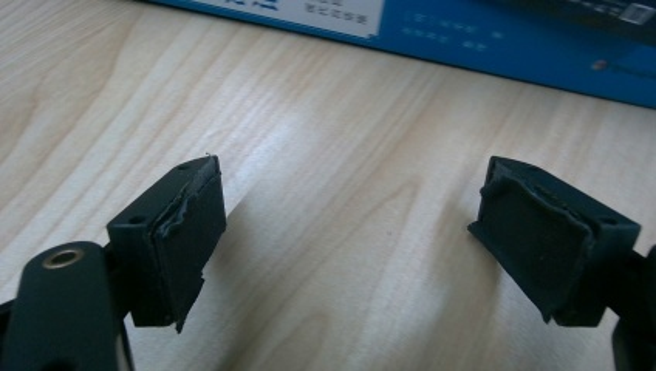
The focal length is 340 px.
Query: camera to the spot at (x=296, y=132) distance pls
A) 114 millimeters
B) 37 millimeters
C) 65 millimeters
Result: A)
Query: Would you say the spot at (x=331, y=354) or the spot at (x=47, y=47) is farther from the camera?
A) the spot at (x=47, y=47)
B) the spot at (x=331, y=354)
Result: A)
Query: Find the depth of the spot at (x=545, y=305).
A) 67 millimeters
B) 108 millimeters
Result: A)
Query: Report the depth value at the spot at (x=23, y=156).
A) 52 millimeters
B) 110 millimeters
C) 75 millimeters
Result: B)
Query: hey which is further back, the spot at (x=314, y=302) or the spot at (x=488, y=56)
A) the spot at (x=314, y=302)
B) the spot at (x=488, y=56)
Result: B)
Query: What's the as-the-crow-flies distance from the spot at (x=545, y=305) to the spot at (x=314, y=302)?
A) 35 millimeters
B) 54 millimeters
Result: B)
